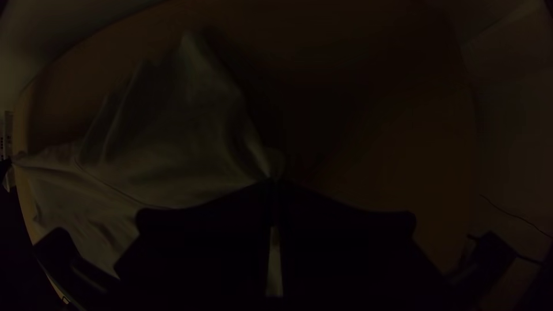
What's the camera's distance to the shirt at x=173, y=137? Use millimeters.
roughly 138 mm

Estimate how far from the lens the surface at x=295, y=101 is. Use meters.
roughly 0.179 m

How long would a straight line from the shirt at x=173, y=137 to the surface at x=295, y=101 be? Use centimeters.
roughly 11.0 cm

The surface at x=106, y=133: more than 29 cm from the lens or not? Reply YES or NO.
NO

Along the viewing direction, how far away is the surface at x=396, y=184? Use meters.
roughly 0.177 m

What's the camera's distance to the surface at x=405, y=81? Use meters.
roughly 0.184 m

